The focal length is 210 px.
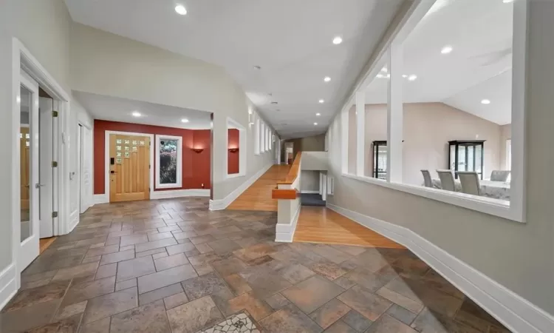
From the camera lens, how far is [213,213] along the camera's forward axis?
4.61m

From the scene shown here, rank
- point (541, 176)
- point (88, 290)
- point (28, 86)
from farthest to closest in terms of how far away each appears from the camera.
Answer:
point (28, 86) > point (88, 290) > point (541, 176)

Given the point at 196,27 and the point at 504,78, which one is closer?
the point at 196,27

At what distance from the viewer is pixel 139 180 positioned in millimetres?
6316

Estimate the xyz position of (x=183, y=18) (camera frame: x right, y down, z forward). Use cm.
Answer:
(-142, -225, 312)

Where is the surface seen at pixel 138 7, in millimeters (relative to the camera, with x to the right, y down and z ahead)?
(-1971, -2265, 2924)

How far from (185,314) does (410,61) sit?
5.66 m

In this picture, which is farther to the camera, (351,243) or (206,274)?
(351,243)

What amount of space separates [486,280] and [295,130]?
12.5 m

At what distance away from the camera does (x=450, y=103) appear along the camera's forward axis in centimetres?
717

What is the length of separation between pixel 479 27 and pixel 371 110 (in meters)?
4.26

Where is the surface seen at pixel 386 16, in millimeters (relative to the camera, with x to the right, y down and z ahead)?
(1563, -2131, 2928)

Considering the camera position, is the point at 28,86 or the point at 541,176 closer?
the point at 541,176

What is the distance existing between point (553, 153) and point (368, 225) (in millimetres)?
2808

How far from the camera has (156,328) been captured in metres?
1.36

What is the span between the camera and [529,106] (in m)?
1.37

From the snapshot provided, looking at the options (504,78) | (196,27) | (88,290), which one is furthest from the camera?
(504,78)

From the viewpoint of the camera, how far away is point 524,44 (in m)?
1.38

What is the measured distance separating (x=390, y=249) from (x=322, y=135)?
15.3 meters

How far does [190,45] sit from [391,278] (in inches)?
188

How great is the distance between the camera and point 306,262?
2342 millimetres

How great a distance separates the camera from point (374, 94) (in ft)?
21.0

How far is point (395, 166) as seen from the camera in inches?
125
